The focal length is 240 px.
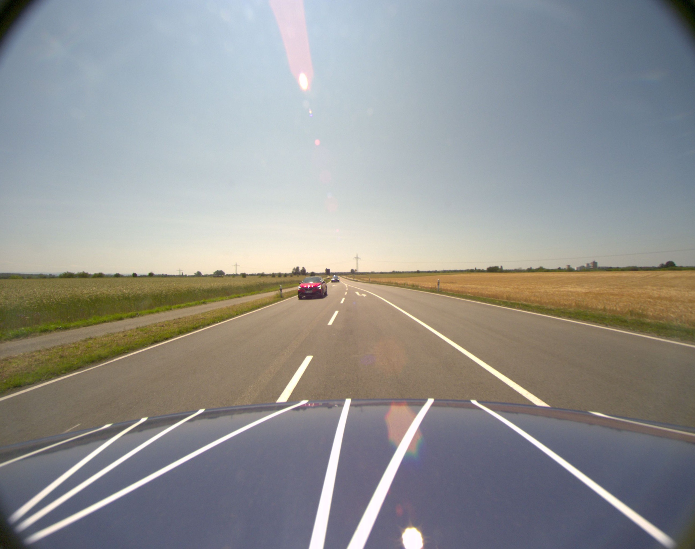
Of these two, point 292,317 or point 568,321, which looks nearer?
point 568,321

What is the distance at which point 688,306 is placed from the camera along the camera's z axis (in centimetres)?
1316

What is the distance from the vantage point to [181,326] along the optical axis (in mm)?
8781

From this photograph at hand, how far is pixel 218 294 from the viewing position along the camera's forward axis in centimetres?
2159

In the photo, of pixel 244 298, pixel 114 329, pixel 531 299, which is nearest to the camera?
pixel 114 329

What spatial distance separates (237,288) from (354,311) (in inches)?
711

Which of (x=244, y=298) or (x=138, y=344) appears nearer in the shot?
(x=138, y=344)

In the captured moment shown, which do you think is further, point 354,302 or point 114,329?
point 354,302

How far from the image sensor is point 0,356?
20.6ft

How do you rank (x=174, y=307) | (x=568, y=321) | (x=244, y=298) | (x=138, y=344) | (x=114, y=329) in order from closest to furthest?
(x=138, y=344)
(x=568, y=321)
(x=114, y=329)
(x=174, y=307)
(x=244, y=298)

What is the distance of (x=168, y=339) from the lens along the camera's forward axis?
701cm

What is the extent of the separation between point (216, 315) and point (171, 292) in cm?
751

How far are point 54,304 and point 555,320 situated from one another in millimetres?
18746

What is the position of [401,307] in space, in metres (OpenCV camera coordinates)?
(2.55, 1.46, 11.74)

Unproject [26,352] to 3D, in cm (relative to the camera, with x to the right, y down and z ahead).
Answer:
(-870, 203, 658)

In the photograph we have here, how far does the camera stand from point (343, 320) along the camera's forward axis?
9.01m

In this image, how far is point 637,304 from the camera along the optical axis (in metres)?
14.0

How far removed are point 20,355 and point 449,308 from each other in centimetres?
1386

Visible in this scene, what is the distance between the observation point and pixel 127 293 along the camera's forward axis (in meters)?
13.5

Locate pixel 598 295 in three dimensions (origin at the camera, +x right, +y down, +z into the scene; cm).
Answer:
(1945, 143, 1899)

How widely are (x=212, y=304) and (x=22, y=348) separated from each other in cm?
1022

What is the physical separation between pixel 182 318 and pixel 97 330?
281 cm

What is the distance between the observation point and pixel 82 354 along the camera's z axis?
5929mm
